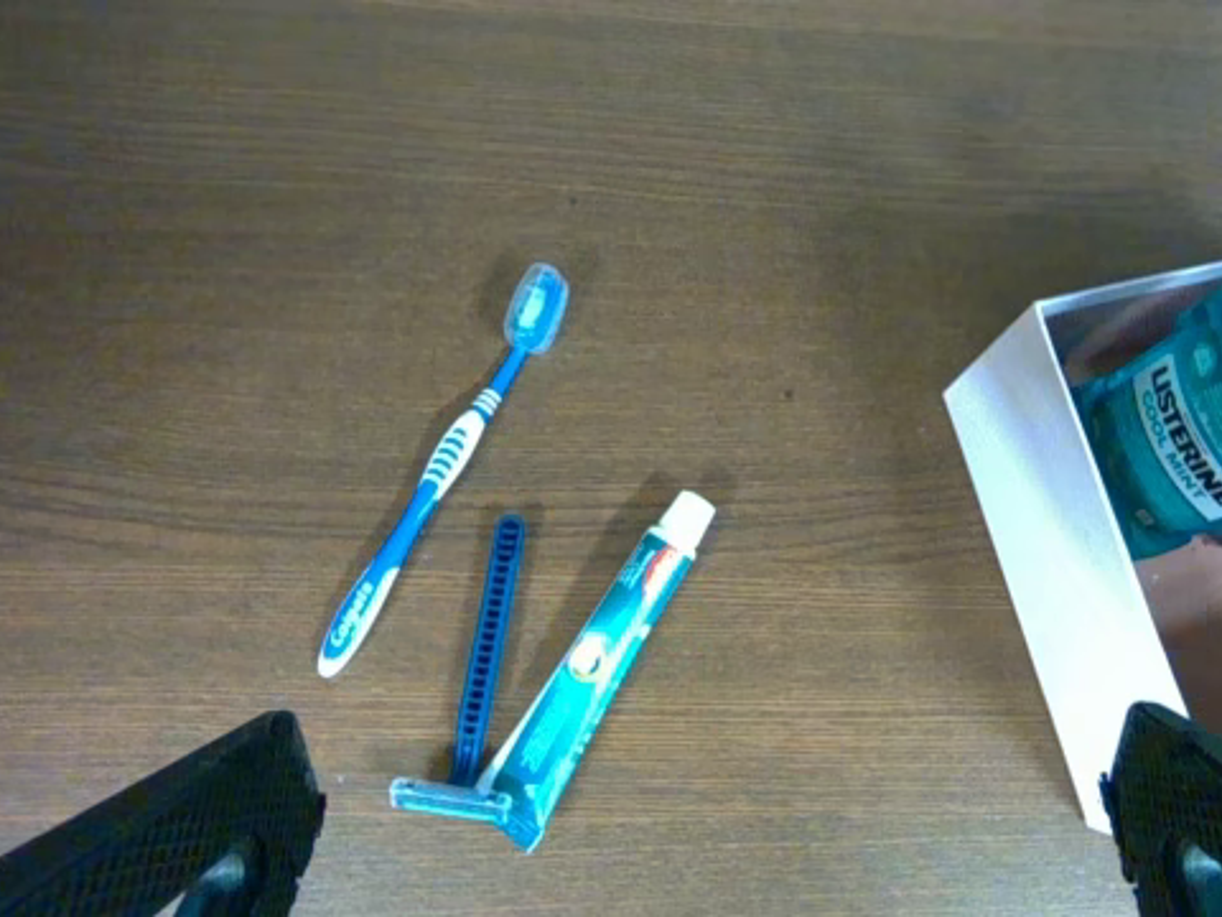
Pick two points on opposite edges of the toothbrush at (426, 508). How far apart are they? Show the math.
True span: about 18.3 cm
Edge pixels: (334, 673), (558, 273)
Span in the image = sqrt((558 - 334)^2 + (673 - 273)^2) = 458 px
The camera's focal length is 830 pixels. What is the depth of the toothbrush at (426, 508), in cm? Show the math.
Depth = focal length * true span / span in the image = 830 * 18.3 / 458 = 33.2 cm
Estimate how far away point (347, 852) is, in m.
0.305
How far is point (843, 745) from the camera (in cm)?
32.9
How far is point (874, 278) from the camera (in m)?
0.388
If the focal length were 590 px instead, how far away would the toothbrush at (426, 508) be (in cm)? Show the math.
Depth = focal length * true span / span in the image = 590 * 18.3 / 458 = 23.6 cm
